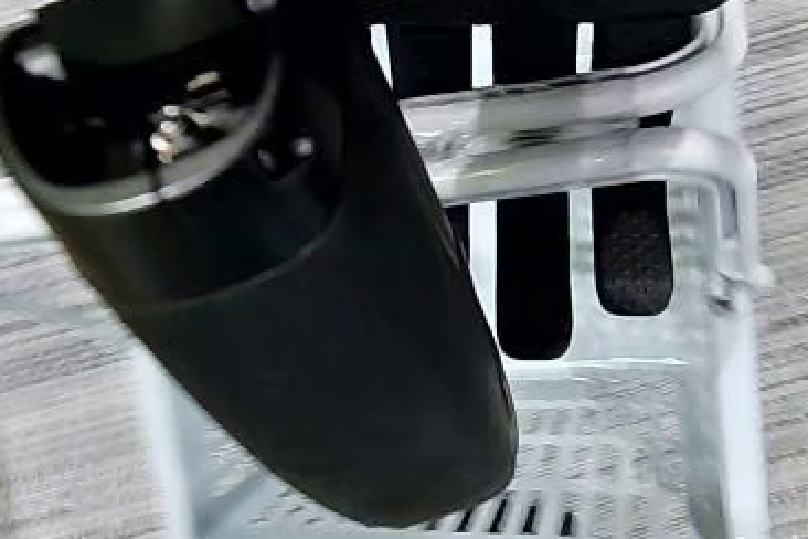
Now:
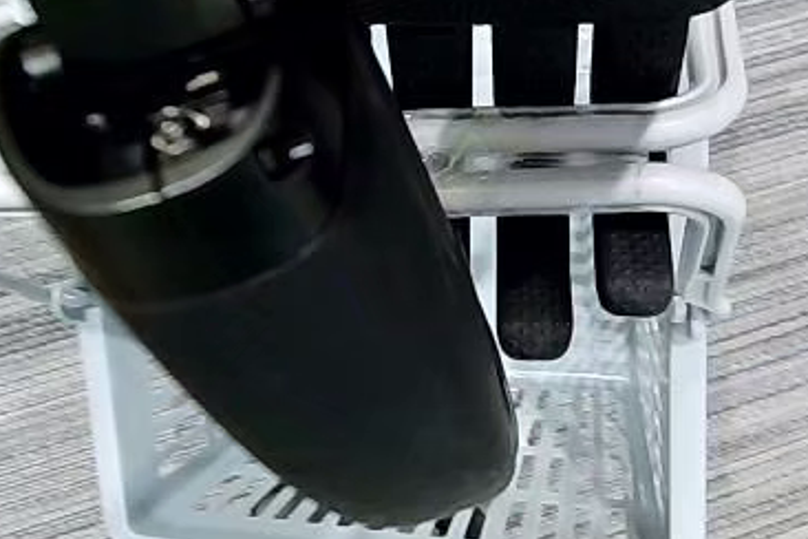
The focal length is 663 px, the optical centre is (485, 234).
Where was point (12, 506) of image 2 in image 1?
[155, 491]
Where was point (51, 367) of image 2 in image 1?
hidden
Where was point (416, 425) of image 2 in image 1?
on the gripper
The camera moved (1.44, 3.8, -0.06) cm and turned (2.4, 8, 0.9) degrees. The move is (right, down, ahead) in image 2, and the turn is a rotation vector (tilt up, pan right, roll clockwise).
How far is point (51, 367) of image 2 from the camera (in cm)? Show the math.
Match in image 1: hidden, so can't triangulate
Depth by eye ≈ 56.9 cm
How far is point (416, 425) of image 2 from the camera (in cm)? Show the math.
Match in image 1: it moves with the camera, so can't triangulate
Depth by eye ≈ 7.1 cm
